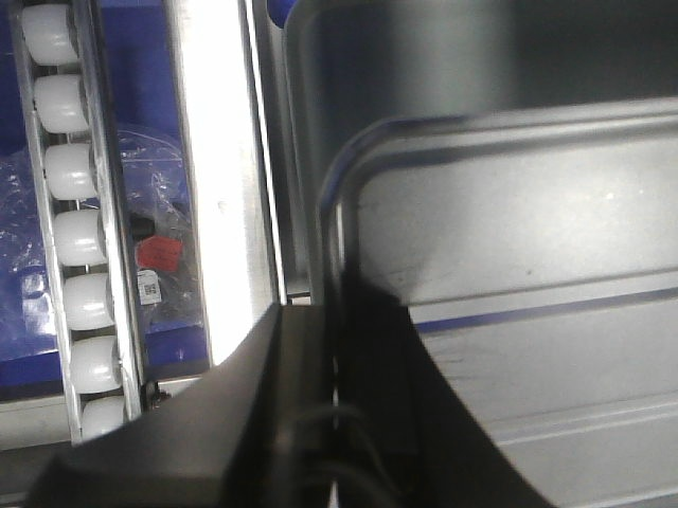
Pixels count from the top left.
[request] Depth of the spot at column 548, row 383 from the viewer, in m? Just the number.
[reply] 0.142
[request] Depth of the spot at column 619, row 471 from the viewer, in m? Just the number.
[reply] 0.159
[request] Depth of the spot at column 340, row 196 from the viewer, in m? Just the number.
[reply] 0.109
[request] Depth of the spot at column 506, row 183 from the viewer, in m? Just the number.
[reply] 0.115
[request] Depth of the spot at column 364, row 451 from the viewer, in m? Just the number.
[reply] 0.074
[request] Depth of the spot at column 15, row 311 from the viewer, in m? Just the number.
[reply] 0.712
